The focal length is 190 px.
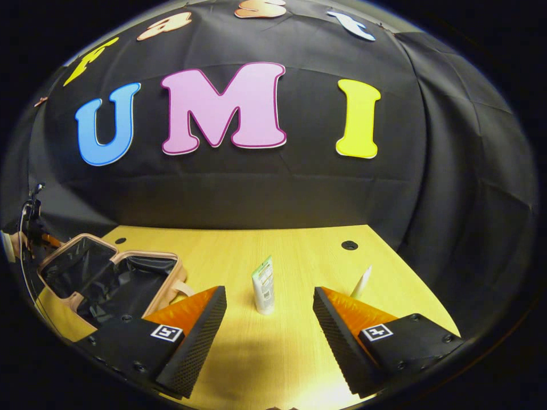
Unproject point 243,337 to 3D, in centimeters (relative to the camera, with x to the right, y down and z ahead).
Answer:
(-5.1, 27.1, 24.4)

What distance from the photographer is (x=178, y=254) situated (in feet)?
1.645

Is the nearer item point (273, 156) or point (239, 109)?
point (239, 109)

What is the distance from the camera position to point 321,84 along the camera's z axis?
0.422m

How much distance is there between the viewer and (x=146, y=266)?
371 millimetres

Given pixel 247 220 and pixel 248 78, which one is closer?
pixel 248 78

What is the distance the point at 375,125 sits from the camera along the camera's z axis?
1.598 feet

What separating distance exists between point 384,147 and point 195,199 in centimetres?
67.7

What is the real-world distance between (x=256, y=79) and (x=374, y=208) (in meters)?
0.642

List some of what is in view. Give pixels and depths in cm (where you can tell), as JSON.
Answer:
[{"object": "slim white tube", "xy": [360, 282], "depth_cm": 27.7}, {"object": "yellow wooden table", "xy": [293, 353]}, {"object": "suitcase", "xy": [111, 279]}]

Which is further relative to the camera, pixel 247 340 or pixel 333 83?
pixel 333 83

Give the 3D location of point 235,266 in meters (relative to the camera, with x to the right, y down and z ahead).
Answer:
(-0.102, 0.188, 0.464)

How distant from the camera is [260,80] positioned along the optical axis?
1.317 feet

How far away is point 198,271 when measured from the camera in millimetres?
431

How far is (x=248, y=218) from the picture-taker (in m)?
0.617

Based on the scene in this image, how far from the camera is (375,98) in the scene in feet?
1.452

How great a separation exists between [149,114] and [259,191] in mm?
460

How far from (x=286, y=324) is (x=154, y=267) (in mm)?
353
